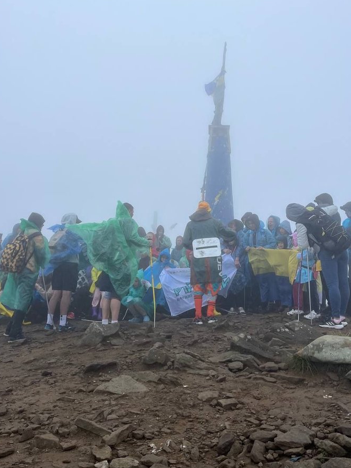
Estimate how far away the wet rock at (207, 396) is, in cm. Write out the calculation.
Edge pixels: (197, 396), (218, 396)
True size ≈ 17.6 cm
Size in pixels = 218 − 197 = 21 px
Focal length ≈ 450 px
Depth = focal length × true size ÷ size in pixels = 450 × 17.6 ÷ 21 = 377.1 cm
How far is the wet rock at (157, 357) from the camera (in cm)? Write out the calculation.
Edge pixels: (142, 358), (171, 358)
True size ≈ 29.9 cm
Size in pixels = 171 − 142 = 29 px
Depth = focal length × true size ÷ size in pixels = 450 × 29.9 ÷ 29 = 464.0 cm
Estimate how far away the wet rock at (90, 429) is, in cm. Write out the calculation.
Edge pixels: (75, 419), (110, 435)
True size ≈ 25.7 cm
Size in pixels = √((110 − 75)² + (435 − 419)²) = 38 px
Depth = focal length × true size ÷ size in pixels = 450 × 25.7 ÷ 38 = 304.3 cm
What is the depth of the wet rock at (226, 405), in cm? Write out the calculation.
Edge pixels: (217, 404), (238, 403)
True size ≈ 16.3 cm
Size in pixels = √((238 − 217)² + (404 − 403)²) = 21 px
Depth = focal length × true size ÷ size in pixels = 450 × 16.3 ÷ 21 = 349.3 cm
